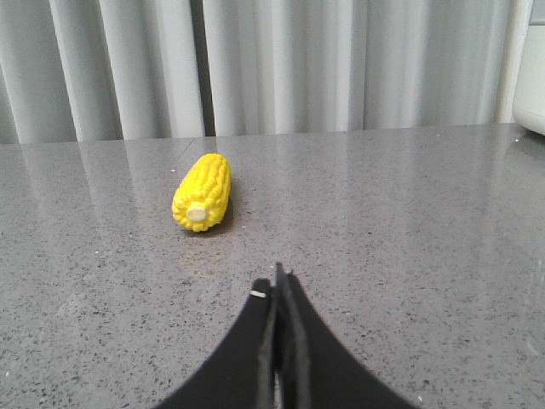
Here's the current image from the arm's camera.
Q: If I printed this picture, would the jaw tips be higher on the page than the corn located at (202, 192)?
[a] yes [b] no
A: b
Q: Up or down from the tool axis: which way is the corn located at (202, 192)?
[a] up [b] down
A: b
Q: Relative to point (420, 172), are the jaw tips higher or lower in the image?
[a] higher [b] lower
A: b
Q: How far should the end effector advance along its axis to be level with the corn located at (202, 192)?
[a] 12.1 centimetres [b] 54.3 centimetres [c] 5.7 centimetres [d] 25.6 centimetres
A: d
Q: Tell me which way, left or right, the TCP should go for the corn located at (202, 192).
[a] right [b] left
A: b
